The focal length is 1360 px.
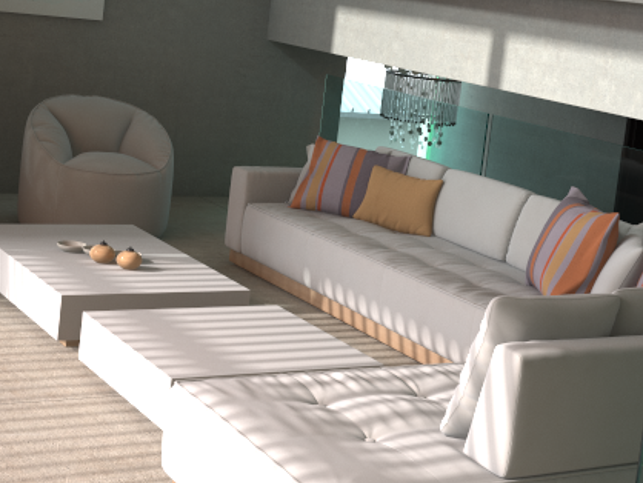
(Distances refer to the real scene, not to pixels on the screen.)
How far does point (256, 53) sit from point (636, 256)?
505cm

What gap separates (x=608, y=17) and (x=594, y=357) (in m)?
3.36

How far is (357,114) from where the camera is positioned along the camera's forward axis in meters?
9.98

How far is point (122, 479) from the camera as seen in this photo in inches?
182

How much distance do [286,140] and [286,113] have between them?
0.21 meters

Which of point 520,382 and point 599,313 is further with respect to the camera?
point 599,313

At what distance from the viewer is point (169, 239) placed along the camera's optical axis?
850cm

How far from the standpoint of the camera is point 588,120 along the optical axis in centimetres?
950

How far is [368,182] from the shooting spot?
761 centimetres

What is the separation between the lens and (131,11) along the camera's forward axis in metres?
9.55

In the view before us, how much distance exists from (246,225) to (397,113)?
217 cm

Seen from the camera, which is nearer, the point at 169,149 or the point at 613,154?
the point at 613,154

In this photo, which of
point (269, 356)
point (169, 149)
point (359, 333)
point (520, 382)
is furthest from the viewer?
point (169, 149)

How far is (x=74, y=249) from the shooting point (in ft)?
21.9

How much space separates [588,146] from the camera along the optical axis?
779cm

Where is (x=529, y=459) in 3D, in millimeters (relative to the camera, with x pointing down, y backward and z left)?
(617, -3911, -595)

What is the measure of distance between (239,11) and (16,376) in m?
4.94

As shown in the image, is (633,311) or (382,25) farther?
(382,25)

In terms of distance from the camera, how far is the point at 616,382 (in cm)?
402

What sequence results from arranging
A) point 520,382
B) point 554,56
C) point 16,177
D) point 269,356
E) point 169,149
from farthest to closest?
1. point 16,177
2. point 169,149
3. point 554,56
4. point 269,356
5. point 520,382

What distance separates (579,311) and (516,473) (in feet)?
1.71

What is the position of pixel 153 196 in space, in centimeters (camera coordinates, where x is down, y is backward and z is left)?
(-28, -825, 101)

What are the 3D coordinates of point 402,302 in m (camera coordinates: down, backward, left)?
(0.28, -6.37, -0.38)
